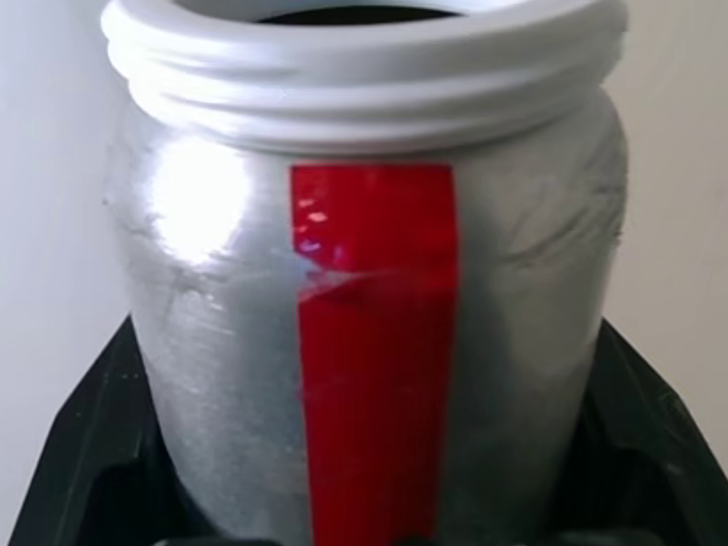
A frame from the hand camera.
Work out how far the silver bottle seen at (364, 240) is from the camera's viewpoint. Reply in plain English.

The camera is 0.061m from the silver bottle seen at (364, 240).

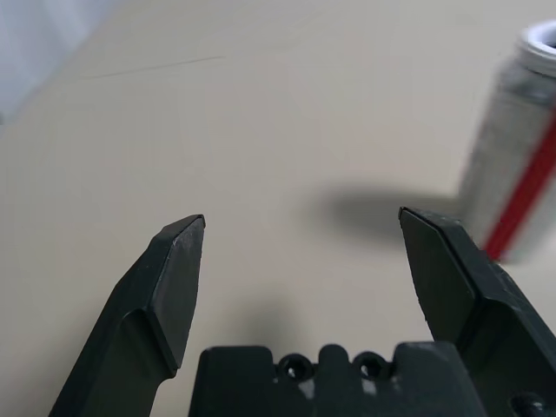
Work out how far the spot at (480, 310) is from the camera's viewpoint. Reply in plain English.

The camera is 0.076m from the spot at (480, 310).

